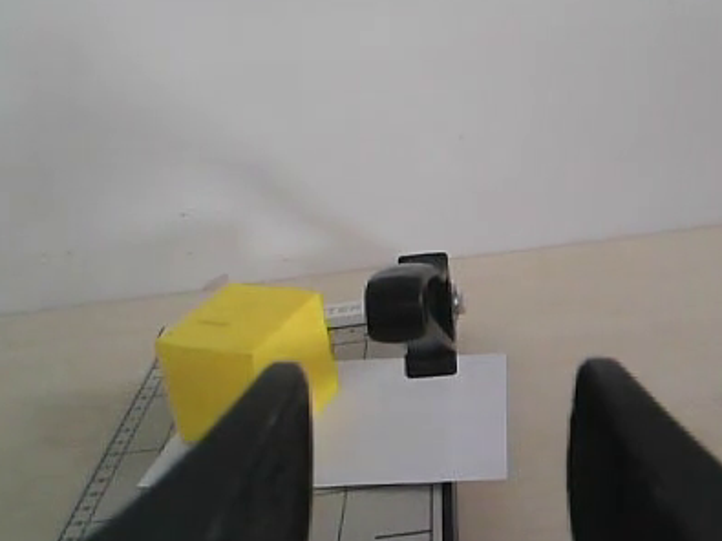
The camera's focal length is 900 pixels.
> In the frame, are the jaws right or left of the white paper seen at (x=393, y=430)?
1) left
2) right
2
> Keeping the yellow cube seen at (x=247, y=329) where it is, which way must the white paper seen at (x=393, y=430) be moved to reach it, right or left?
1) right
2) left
2
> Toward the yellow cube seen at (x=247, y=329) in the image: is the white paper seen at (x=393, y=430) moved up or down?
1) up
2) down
1
